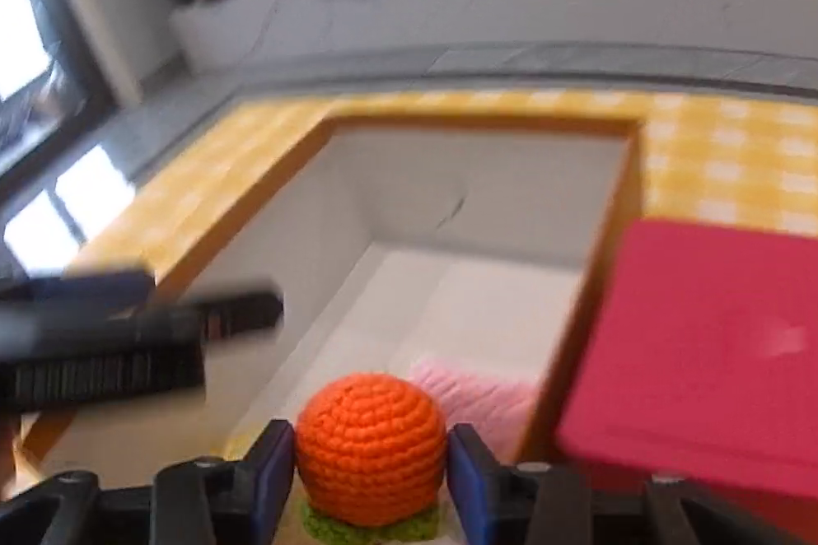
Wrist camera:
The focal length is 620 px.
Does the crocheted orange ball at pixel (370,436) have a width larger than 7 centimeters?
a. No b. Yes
a.

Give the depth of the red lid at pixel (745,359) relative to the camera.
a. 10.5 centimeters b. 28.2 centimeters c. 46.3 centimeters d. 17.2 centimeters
d.

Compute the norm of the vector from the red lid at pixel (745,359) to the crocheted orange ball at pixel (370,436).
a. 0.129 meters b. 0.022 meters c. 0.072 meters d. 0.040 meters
a.

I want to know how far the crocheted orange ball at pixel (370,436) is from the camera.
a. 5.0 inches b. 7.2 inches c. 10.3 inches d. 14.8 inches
a.

